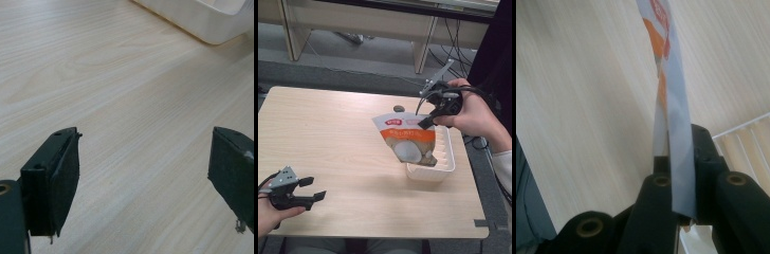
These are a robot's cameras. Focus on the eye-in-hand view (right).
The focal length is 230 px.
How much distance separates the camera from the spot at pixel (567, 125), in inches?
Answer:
Seen from the camera, the spot at pixel (567, 125) lies at a depth of 14.6 in.
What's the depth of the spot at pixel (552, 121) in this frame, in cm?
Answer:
The spot at pixel (552, 121) appears at a camera distance of 37.4 cm.
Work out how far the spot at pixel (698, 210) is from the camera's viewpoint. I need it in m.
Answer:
In this image, the depth of the spot at pixel (698, 210) is roughly 0.077 m.
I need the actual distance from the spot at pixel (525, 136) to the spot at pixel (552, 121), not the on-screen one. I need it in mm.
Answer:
The 3D distance between the spot at pixel (525, 136) and the spot at pixel (552, 121) comes to 47 mm.
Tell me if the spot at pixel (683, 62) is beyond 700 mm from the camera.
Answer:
No
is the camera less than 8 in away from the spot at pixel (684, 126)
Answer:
Yes
